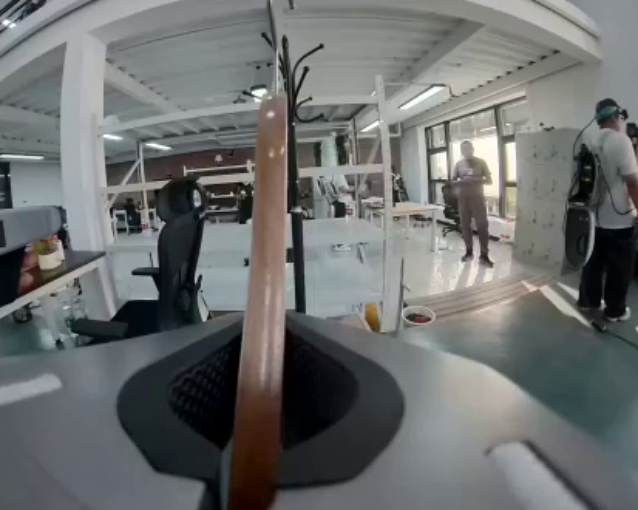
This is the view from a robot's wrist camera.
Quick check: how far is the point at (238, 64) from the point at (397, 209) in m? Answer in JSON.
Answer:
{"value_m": 3.23}
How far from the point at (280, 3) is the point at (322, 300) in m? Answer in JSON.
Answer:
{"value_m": 2.03}
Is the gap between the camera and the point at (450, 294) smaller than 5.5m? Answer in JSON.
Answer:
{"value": true}
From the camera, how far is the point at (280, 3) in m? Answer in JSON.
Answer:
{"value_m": 0.97}
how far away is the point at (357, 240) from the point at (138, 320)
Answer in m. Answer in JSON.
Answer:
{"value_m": 1.31}
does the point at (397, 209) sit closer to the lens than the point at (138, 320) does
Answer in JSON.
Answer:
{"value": false}
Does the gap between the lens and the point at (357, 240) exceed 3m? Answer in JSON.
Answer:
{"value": false}
